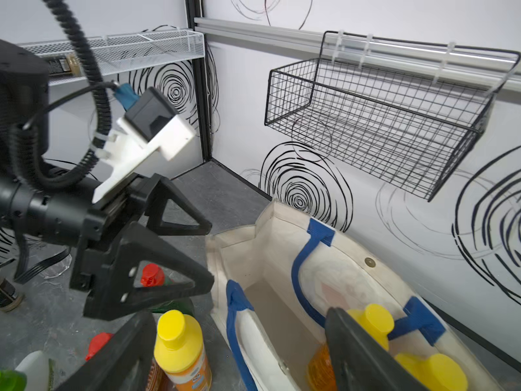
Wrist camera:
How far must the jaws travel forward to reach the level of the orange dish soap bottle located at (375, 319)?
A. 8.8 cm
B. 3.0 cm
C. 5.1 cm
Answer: A. 8.8 cm
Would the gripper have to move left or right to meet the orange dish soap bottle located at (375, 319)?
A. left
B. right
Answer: B. right
